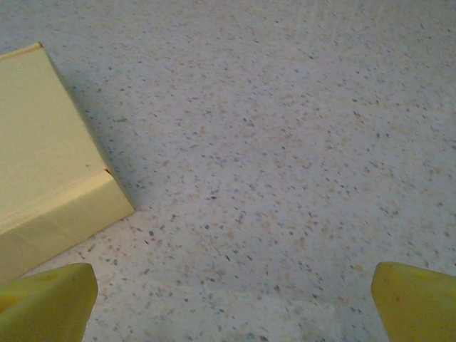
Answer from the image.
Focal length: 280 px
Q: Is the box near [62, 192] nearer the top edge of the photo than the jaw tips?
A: Yes.
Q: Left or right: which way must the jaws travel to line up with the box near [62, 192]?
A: Left, I think.
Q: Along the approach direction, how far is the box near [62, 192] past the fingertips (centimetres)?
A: 4.7 centimetres ahead.
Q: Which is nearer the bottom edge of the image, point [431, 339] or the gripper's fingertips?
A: Point [431, 339] is closer to the bottom edge than the gripper's fingertips.
